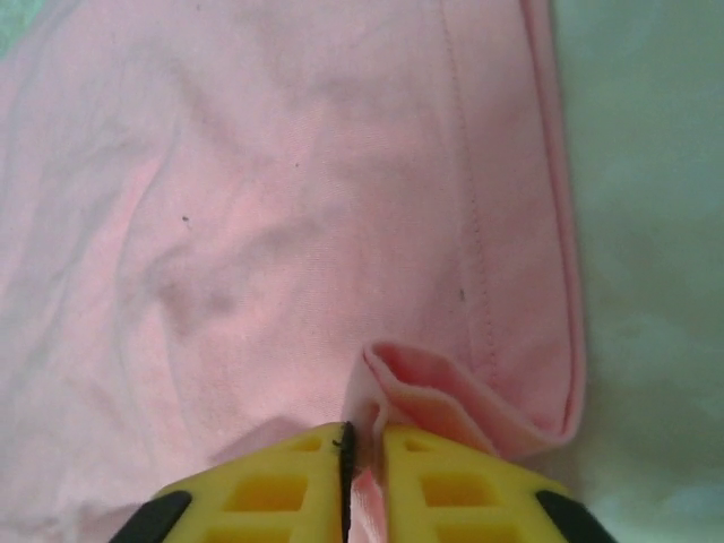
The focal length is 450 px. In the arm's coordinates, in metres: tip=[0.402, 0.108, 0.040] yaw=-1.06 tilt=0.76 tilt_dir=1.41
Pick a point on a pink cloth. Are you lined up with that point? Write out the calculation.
Pink cloth: at (255, 191)
Spot straight below the gripper: (365, 444)
Error right in the picture ≈ -0.066 m
Error up in the picture ≈ 0.064 m
Picture right, in the arm's axes = (cos(yaw), sin(yaw)) = (cos(-1.06), sin(-1.06)) = (0.489, -0.872)
Picture up, in the arm's axes = (-sin(yaw), cos(yaw)) = (0.872, 0.489)
Move = error right · picture right + error up · picture up = -0.066 · (0.489, -0.872) + 0.064 · (0.872, 0.489) = (0.024, 0.089) m
Goal = tip + move = (0.402, 0.108) + (0.024, 0.089) = (0.426, 0.197) m
Length of the move = √(0.024² + 0.089²) = 0.092 m
Lined up (within 0.02 m)? 0.092 ≥ 0.02, so no
